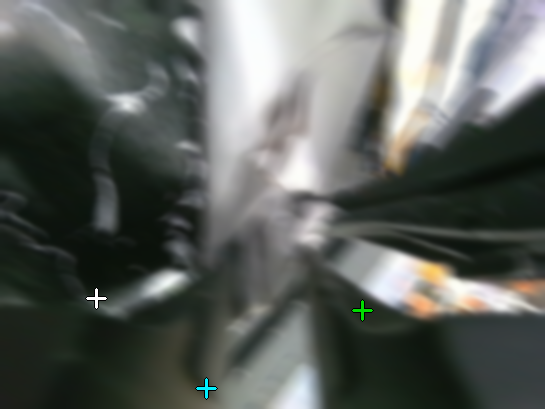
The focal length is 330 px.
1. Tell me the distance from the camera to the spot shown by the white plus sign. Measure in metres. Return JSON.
{"estimate_m": 0.108}
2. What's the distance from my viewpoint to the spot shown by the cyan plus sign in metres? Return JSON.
{"estimate_m": 0.069}
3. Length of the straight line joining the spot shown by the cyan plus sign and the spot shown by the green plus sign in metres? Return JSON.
{"estimate_m": 0.038}
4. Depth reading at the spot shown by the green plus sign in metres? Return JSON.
{"estimate_m": 0.075}
